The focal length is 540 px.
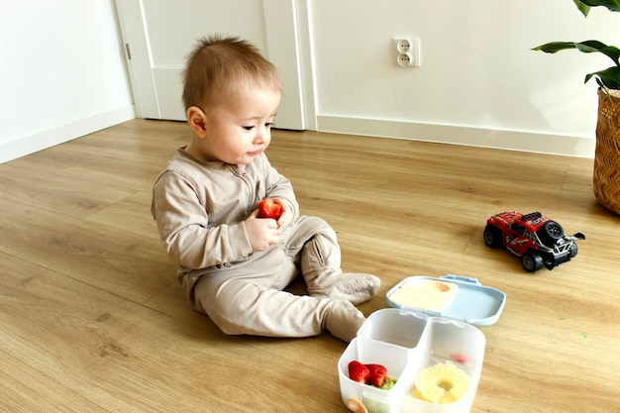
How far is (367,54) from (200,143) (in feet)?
3.66

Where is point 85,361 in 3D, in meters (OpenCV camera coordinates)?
(-0.42, 0.29, 1.02)

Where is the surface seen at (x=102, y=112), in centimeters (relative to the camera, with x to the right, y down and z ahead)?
(-98, -44, 256)

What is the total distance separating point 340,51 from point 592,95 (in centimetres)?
88

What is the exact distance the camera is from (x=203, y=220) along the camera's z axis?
104 centimetres

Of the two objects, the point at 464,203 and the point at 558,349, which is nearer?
the point at 558,349

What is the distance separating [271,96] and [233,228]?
0.83 ft

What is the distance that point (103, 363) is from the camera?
1.01 meters

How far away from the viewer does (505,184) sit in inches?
63.3

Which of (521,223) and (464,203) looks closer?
(521,223)

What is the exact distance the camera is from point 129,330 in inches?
43.4

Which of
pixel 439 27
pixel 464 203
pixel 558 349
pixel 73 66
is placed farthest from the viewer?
pixel 73 66

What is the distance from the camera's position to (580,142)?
5.64 feet

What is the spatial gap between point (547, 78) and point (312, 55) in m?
0.86

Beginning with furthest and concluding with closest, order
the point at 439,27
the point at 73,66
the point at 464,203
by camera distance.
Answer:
the point at 73,66
the point at 439,27
the point at 464,203

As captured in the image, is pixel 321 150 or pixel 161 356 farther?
pixel 321 150

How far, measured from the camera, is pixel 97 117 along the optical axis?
2.53 m

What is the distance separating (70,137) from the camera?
243 centimetres

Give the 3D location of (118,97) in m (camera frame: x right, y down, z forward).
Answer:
(-0.93, -0.53, 2.63)

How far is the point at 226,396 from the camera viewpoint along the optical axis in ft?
2.97

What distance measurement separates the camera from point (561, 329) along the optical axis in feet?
3.30

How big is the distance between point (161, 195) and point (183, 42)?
62.2 inches

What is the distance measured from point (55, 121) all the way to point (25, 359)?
160 centimetres
